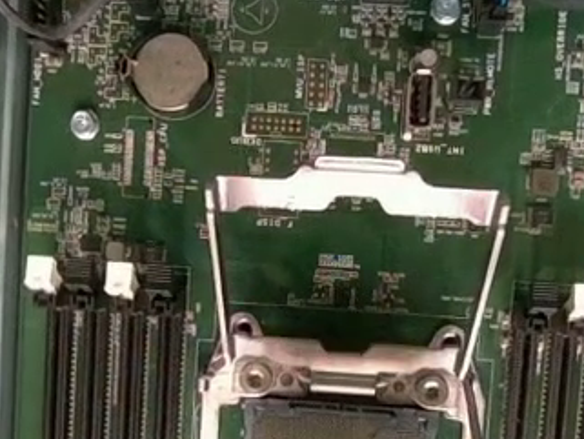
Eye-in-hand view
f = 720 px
what is distance of the surface at (42,341) to the camera
Report lengths in cm. Roughly is fine. Spell it out. Answer: Twenty centimetres
which one is more distant the open socket near (335,427) or the surface at (406,61) Answer: The surface at (406,61)
How far would I have to move to get from the surface at (406,61) to the open socket near (335,427) in a straight line, in cm? Roughly is fine. Spell it out. Answer: Ten centimetres
how far is it the surface at (42,341) to the surface at (579,19)
Report lengths in cm. Roughly is fine. Spell it out. Answer: Seventeen centimetres
